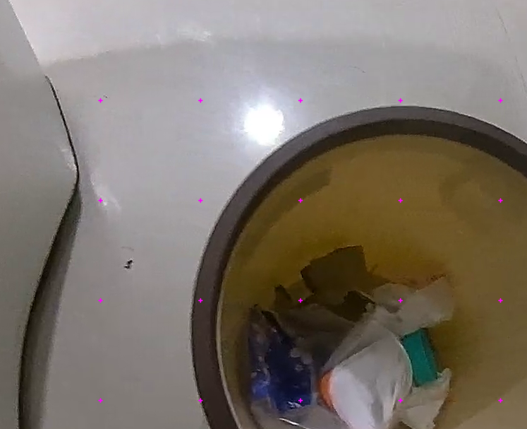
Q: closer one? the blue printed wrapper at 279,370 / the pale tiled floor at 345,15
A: Closer: the blue printed wrapper
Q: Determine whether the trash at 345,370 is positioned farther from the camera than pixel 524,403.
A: yes
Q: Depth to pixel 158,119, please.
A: Depth: 571 mm.
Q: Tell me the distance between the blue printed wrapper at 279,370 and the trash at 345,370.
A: Looks like 52 mm.
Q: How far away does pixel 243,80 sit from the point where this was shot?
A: 594 mm from the camera.
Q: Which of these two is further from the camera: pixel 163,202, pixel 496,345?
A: Pixel 163,202 sits farther back.
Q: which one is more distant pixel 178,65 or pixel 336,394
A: Looks like pixel 178,65.
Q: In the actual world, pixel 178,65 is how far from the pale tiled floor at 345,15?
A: Just about 218 mm.
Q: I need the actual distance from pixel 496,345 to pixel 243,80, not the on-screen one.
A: Approximately 392 mm.
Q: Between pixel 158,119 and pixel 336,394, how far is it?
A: 356 mm
